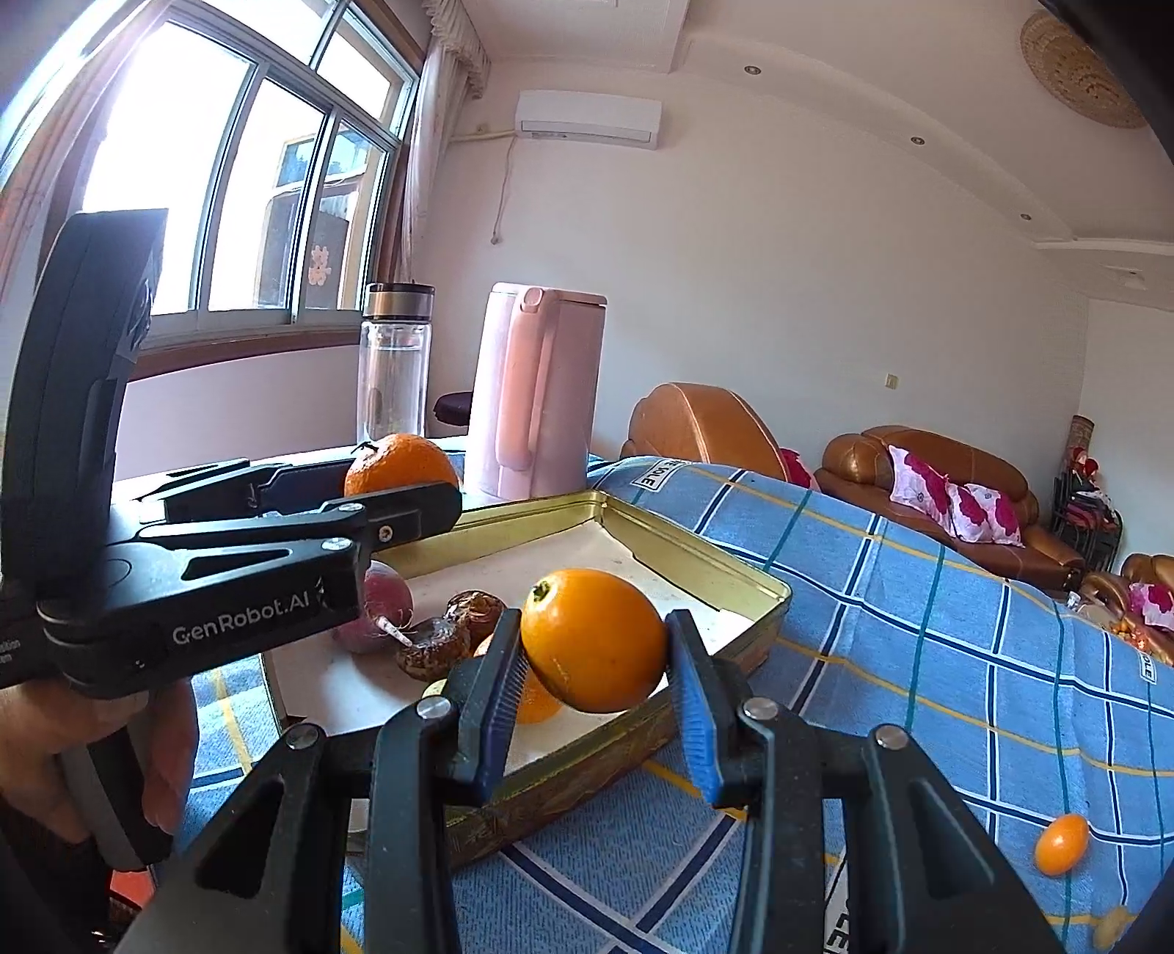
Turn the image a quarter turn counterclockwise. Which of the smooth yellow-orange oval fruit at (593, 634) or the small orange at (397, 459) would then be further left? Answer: the small orange
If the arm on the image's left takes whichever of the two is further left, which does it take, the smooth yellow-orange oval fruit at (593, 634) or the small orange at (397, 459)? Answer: the small orange
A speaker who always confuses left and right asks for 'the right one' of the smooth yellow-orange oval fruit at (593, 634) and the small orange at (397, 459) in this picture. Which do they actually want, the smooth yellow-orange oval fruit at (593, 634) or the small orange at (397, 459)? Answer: the small orange
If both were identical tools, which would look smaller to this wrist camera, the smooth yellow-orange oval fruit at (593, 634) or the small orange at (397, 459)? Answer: the small orange
